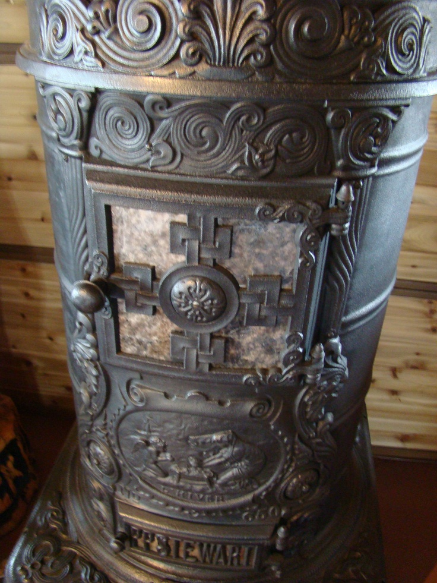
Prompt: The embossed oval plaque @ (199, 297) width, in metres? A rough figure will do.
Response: 0.09

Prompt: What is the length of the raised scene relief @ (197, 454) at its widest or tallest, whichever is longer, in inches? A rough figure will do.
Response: 8

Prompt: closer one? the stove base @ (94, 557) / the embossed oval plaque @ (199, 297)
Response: embossed oval plaque

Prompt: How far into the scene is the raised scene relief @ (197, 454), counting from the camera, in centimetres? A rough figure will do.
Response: 99

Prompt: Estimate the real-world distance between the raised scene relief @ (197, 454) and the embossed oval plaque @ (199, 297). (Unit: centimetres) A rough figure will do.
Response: 22

